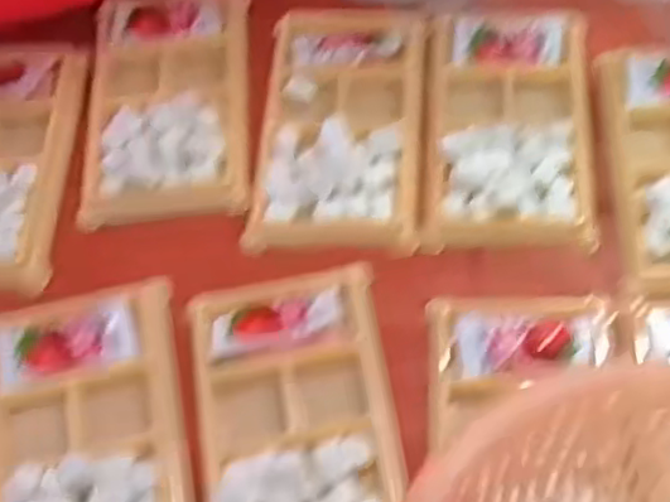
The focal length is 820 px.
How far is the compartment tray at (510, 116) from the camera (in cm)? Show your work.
Endpoints: (510, 11), (510, 246)
Real span ≈ 11.5 cm
Apparent span = 246 − 11 = 235 px
Distance = focal length × real span ÷ apparent span = 820 × 11.5 ÷ 235 = 40.1 cm
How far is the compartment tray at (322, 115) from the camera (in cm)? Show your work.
Endpoints: (333, 9), (333, 247)
Real span ≈ 11.5 cm
Apparent span = 247 − 9 = 238 px
Distance = focal length × real span ÷ apparent span = 820 × 11.5 ÷ 238 = 39.6 cm
